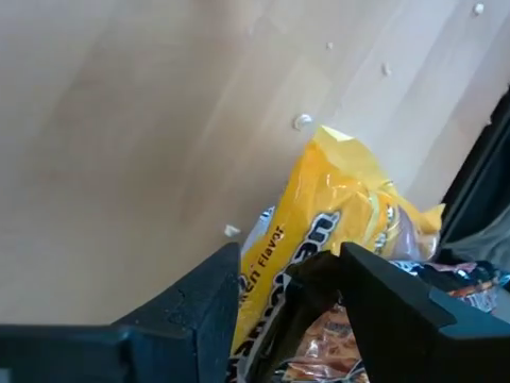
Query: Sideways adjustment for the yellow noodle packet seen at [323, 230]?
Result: Right by 11 millimetres.
